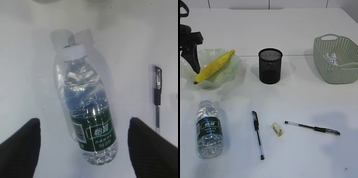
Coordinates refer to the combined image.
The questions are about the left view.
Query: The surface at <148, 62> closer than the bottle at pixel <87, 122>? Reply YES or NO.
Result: NO
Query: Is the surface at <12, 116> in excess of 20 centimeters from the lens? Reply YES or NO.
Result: YES
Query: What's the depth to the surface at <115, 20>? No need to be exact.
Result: The surface at <115, 20> sits about 27 centimeters away.
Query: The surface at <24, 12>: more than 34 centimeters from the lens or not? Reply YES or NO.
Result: NO
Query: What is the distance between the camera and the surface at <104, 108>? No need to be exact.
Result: I'd estimate 25 centimeters.
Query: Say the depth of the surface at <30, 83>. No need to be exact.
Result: Estimated at 27 centimeters.
